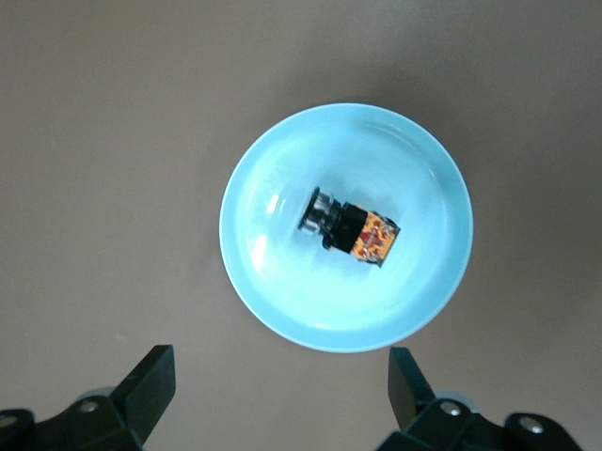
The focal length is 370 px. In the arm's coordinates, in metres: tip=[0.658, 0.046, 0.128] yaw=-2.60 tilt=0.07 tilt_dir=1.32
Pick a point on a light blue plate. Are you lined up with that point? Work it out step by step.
Light blue plate: at (333, 303)
Going straight down, the gripper lands at: (298, 287)
Error right in the picture ≈ 0.027 m
Error up in the picture ≈ -0.014 m
Picture right, in the arm's axes = (cos(yaw), sin(yaw)) = (cos(-2.60), sin(-2.60)) = (-0.857, -0.516)
Picture up, in the arm's axes = (-sin(yaw), cos(yaw)) = (0.516, -0.857)
Move = error right · picture right + error up · picture up = 0.027 · (-0.857, -0.516) + (-0.014) · (0.516, -0.857) = (-0.030, -0.002) m
New position = tip + move = (0.658, 0.046) + (-0.030, -0.002) = (0.628, 0.044) m
Length of the move = √((-0.030)² + (-0.002)²) = 0.030 m
Lined up (within 0.02 m)? 0.030 ≥ 0.02, so no
